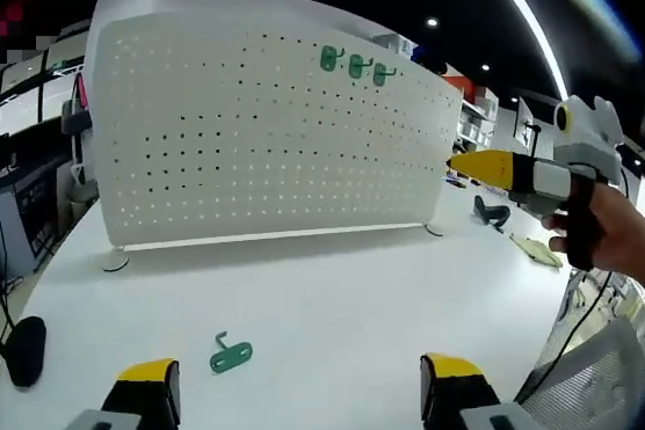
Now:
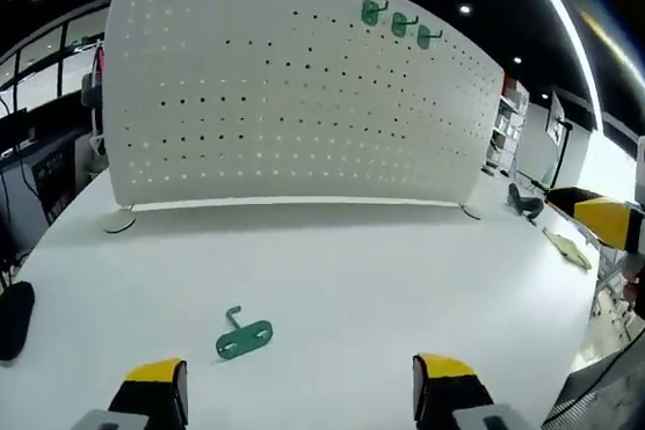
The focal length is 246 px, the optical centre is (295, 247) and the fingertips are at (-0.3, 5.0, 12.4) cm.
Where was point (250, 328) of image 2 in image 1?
[235, 348]
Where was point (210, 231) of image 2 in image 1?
[196, 268]
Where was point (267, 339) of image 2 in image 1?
[248, 356]
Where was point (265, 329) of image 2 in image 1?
[246, 348]
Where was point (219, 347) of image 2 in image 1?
[212, 363]
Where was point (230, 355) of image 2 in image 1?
[221, 369]
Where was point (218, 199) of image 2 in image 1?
[202, 239]
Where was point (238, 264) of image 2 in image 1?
[222, 297]
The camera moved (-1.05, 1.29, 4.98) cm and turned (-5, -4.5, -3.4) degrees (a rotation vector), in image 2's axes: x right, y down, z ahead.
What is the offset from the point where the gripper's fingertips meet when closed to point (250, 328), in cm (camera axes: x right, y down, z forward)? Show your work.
Match in image 1: (235, 348)
Lens distortion: small
With the camera's turn undone = (235, 348) rotated by (5, 4.5, 3.4) degrees = (252, 319)
Disparity in y = 319 - 328 = -9 px, too small to triangulate
Estimated depth ≈ 16.5 cm
Right of the camera ≈ -3.2 cm
Down from the camera ≈ 5.8 cm
From the fingertips = (right, down, depth) - fingertips = (-3.2, 5.8, 16.5) - (-0.3, 5.0, 12.4) = (-2.9, 0.8, 4.1) cm
Between the fingers? no
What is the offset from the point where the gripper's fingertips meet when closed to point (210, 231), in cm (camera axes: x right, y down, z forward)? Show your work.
Match in image 1: (196, 268)
Lens distortion: too large to triangulate
Estimated depth ≈ 28.9 cm
Right of the camera ≈ -10.5 cm
Down from the camera ≈ -1.9 cm
From the fingertips = (right, down, depth) - fingertips = (-10.5, -1.9, 28.9) - (-0.3, 5.0, 12.4) = (-10.2, -6.9, 16.5) cm
Between the fingers? no
